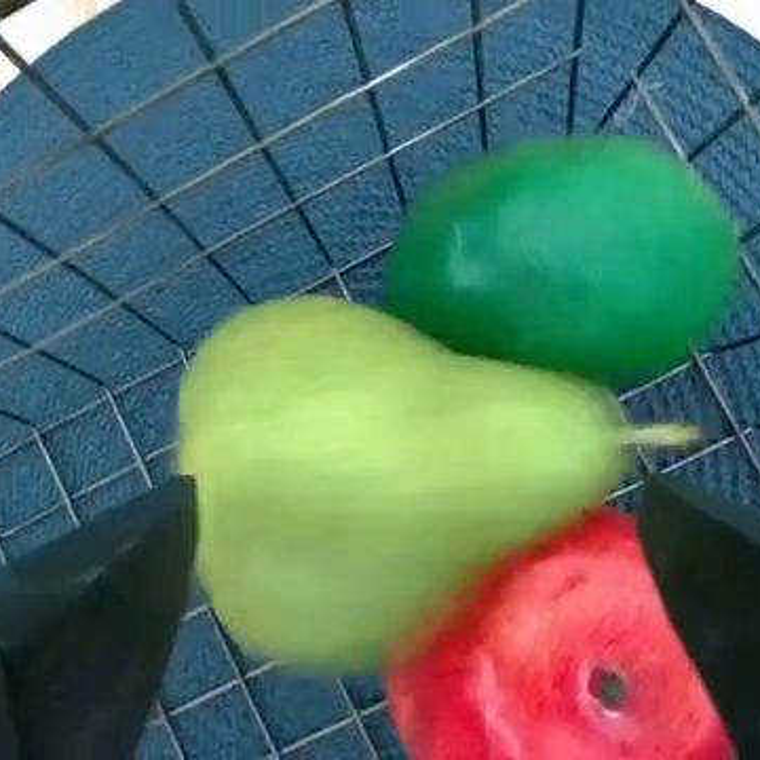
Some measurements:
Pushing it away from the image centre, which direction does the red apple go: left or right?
right
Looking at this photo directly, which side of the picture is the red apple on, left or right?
right
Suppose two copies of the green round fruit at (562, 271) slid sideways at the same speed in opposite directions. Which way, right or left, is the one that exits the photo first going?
right
